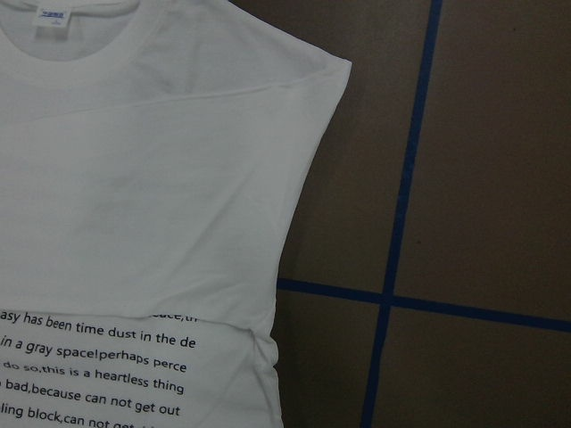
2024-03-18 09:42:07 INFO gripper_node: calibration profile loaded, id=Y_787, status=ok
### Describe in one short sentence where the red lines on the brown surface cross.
The lines are blue, not red, and they cross to the right of the white fabric.

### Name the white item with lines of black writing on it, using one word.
Shirt

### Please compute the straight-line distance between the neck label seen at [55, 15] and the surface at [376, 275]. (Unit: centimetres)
38.1

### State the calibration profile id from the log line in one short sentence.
The calibration profile id is Y_787.

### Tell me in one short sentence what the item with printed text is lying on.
It is lying on a brown surface marked with blue lines.

